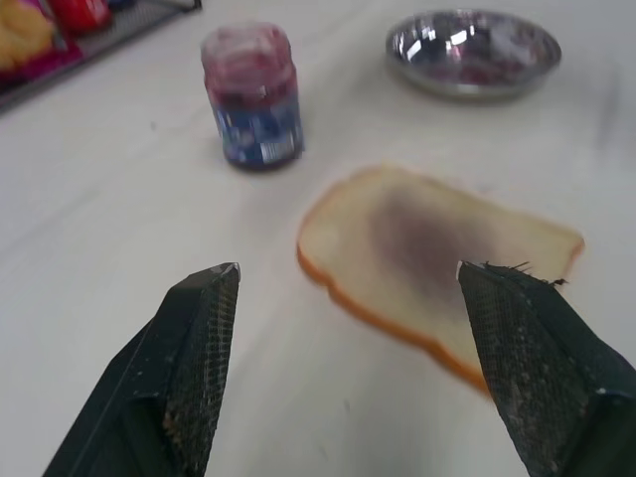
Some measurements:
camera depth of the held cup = Not in frame
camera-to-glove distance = Not in view
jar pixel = (x=252, y=93)
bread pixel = (x=426, y=259)
